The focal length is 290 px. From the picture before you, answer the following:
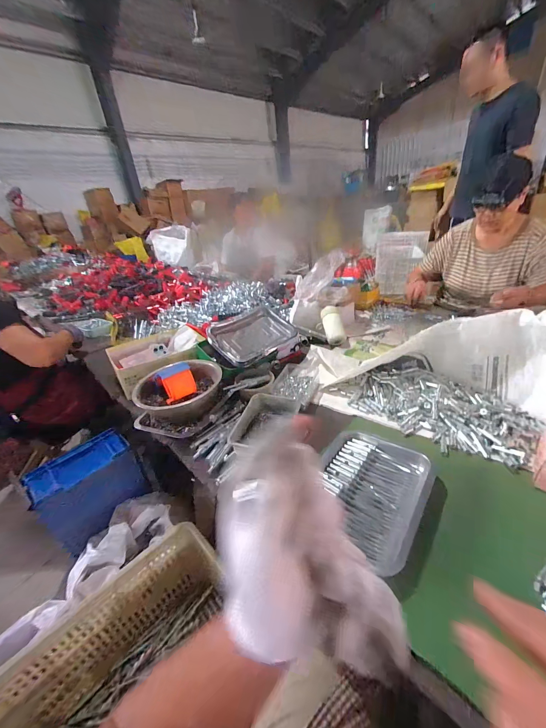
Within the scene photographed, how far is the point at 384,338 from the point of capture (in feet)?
3.52

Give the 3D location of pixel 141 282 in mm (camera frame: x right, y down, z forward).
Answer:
(-821, -510, 1797)

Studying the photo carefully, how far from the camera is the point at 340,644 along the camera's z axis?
160 mm

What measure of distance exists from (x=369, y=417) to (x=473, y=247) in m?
1.11

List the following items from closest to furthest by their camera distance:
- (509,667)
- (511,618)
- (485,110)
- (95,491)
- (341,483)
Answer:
(509,667)
(511,618)
(341,483)
(95,491)
(485,110)

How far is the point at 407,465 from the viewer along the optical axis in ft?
1.83

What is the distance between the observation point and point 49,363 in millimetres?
1102

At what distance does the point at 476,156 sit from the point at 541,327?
166.9 centimetres

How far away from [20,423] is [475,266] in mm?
2141

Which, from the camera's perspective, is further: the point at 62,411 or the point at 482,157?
the point at 482,157

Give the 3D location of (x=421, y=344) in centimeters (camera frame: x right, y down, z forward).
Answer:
(37.3, -4.9, 72.4)

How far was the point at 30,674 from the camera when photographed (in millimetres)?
656

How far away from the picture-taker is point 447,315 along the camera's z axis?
1184 mm

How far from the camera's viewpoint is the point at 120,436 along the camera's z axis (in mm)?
1080

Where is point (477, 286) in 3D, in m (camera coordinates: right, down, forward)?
(0.941, -0.358, 1.322)

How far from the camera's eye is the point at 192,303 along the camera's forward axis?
1.37 m

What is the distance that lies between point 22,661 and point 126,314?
1.28 m

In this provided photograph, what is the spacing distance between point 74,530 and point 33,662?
1.752ft

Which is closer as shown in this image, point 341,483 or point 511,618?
point 511,618

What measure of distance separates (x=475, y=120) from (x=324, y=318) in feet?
5.67

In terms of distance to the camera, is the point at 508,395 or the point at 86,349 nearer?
the point at 508,395

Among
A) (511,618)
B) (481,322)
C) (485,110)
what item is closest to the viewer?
(511,618)

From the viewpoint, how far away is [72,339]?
119.5 cm
